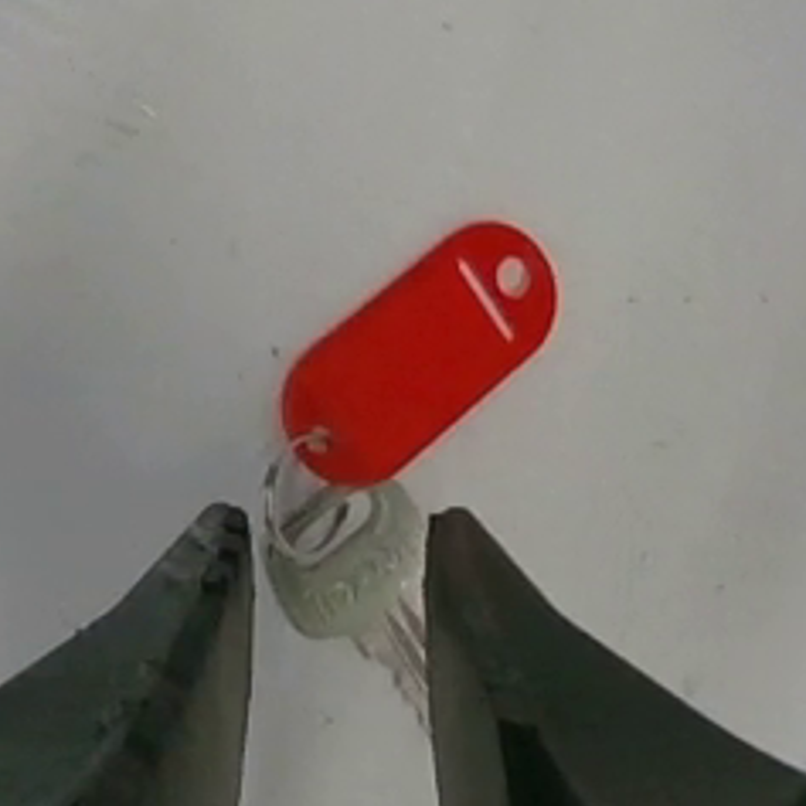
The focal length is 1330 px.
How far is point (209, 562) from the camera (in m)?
0.12
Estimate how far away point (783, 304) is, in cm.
22.5
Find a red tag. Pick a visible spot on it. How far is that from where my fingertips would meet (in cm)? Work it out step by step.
Where the fingertips would meet: pixel (339, 537), depth ~ 14.9 cm
Red tag: pixel (409, 362), depth ~ 18.9 cm
Forward = object depth - fingertip depth = 18.9 - 14.9 = 4.0 cm
Right of the fingertips ~ 1.0 cm
Down from the fingertips ~ -2.0 cm
Distance = sqrt(forward**2 + right**2 + down**2) = sqrt(4.0**2 + 1.0**2 + (-2.0)**2) = 4.6 cm
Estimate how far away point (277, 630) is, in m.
0.19
